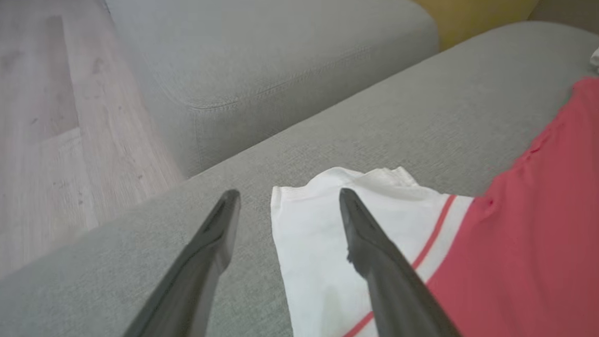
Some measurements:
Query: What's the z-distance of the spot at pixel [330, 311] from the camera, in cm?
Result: The camera is 14.8 cm from the spot at pixel [330, 311].
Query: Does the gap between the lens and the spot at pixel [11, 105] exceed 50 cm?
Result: yes
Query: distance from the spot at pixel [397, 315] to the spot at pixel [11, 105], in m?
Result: 1.404 m
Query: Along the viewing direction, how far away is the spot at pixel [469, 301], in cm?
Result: 14.5 cm from the camera.
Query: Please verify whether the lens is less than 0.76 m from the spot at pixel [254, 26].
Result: yes
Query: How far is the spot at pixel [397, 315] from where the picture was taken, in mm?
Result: 61 mm.
